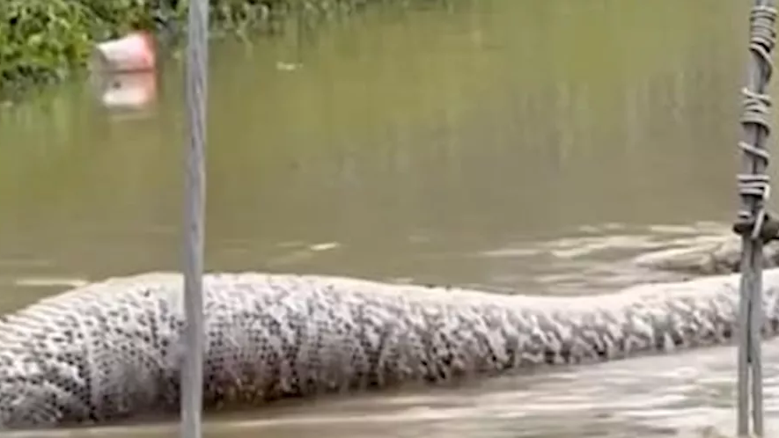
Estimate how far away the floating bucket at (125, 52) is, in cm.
2926.6
